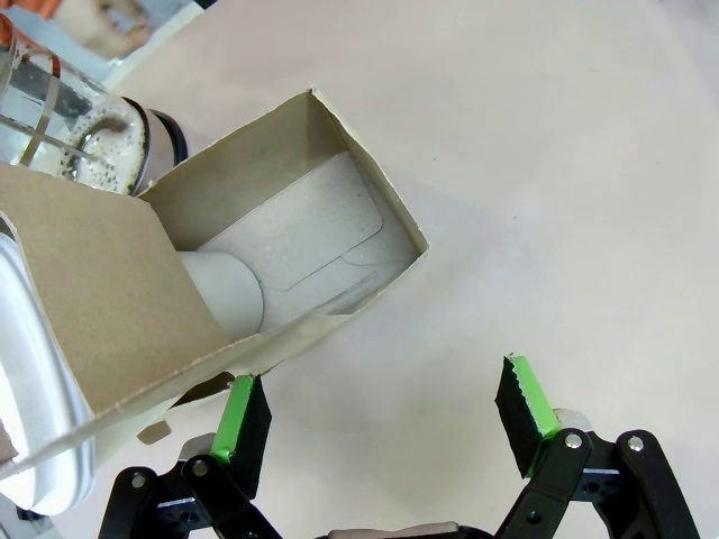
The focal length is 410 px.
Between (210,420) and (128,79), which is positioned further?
(128,79)

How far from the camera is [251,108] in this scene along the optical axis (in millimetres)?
262

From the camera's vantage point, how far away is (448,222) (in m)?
0.239

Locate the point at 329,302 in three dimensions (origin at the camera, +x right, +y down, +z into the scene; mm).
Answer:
(-18, 16, 247)

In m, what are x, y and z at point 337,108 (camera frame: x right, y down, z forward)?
(-0.014, -0.110, 0.254)

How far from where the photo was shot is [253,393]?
0.397 feet

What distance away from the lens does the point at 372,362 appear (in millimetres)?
242

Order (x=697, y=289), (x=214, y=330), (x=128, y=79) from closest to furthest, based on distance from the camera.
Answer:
(x=214, y=330) → (x=697, y=289) → (x=128, y=79)

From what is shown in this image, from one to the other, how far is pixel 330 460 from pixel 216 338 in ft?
0.434

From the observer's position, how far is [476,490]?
227mm

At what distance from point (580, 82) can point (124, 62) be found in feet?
1.211

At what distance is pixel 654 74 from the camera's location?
0.220m

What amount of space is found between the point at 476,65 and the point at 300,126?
0.451 feet

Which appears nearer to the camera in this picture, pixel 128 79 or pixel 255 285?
pixel 255 285

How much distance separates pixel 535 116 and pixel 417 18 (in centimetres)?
10.9

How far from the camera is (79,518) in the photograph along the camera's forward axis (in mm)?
272

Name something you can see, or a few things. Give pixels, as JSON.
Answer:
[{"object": "white lid", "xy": [44, 393]}]

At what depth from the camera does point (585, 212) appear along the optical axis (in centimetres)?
22.6
